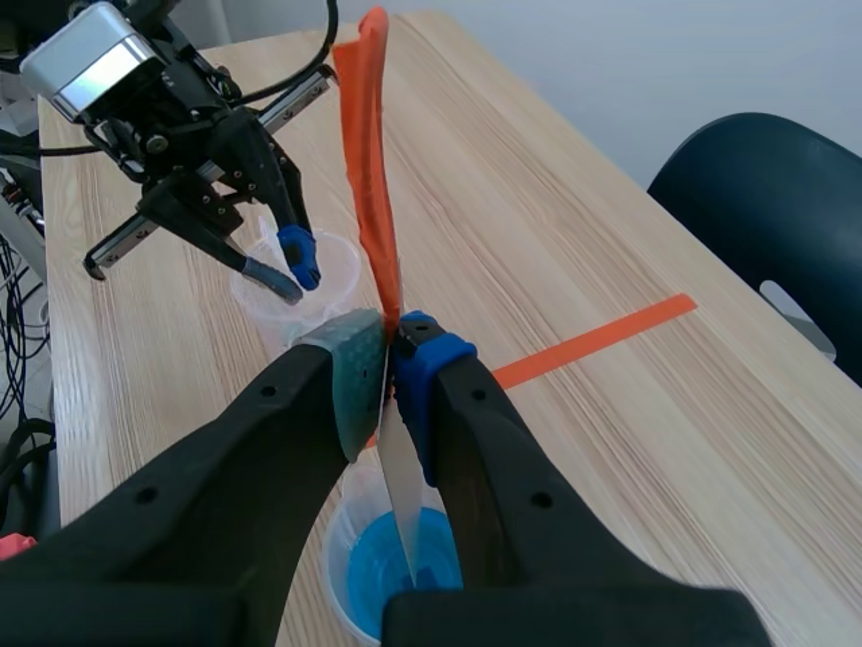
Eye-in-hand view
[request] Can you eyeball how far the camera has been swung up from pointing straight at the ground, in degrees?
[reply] 36°.
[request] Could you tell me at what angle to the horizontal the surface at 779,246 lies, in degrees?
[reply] 70°.
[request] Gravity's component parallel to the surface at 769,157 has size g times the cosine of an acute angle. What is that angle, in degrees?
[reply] 44°.
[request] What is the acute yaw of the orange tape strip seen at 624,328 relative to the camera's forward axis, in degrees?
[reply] 66°.
